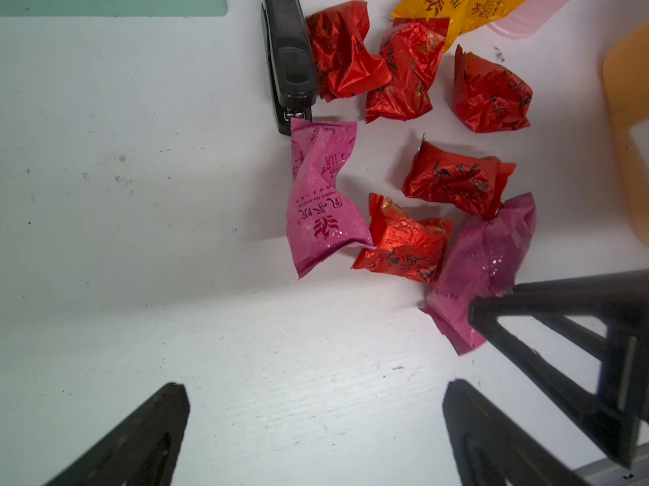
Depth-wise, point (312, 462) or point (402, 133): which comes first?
Point (312, 462) is closest.
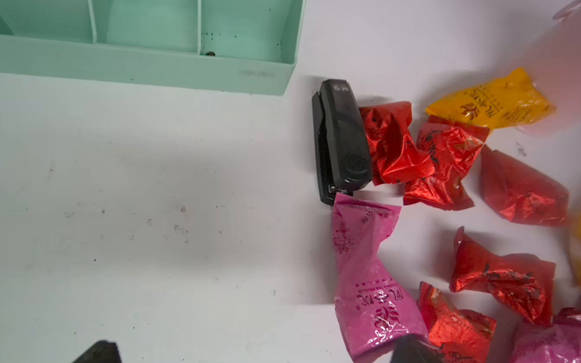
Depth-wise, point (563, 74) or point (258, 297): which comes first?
Point (258, 297) is closest.
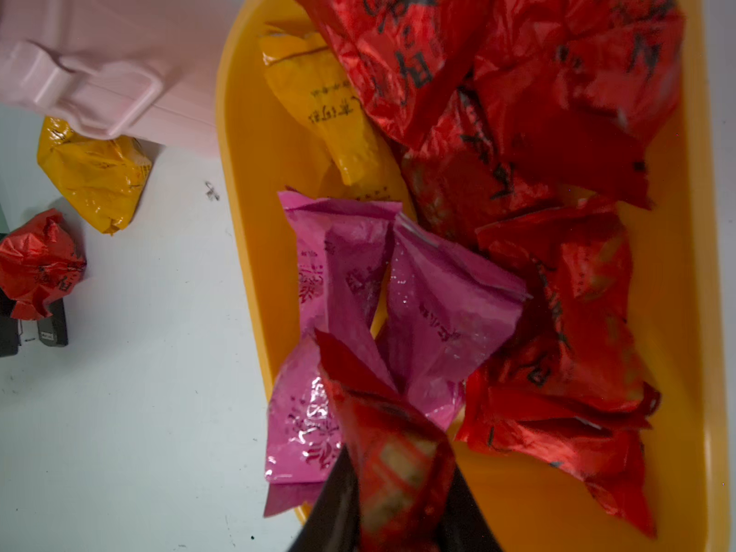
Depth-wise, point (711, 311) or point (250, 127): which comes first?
Point (711, 311) is closest.
